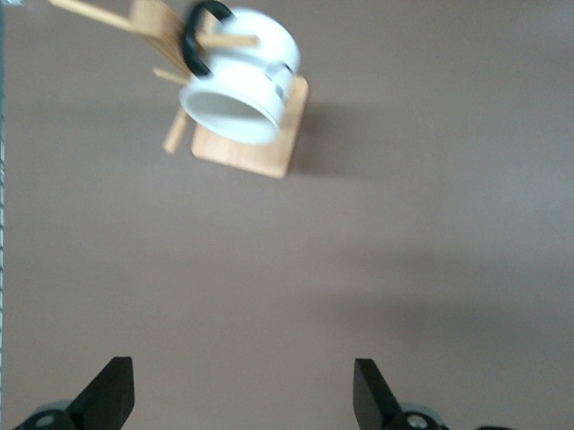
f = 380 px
if the hand moves 30 cm straight ahead, does it still fall short of the cup at pixel <240, 73>
(yes/no)
no
In which lateral direction, left or right, does the cup at pixel <240, 73> sit relative to the gripper?
left
Looking through the gripper camera, what's the vertical distance between the gripper's aim line and the cup at pixel <240, 73>?
up: 18.5 cm
